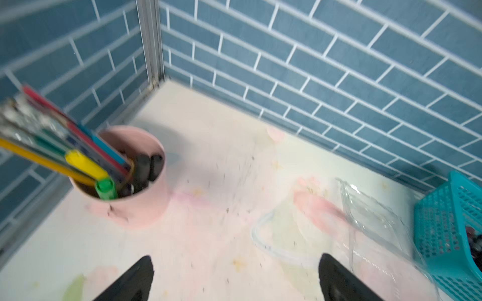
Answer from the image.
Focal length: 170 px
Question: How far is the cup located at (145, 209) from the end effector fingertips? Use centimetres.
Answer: 18.2

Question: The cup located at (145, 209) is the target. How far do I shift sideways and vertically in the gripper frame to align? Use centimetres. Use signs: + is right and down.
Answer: -12.2, 7.0

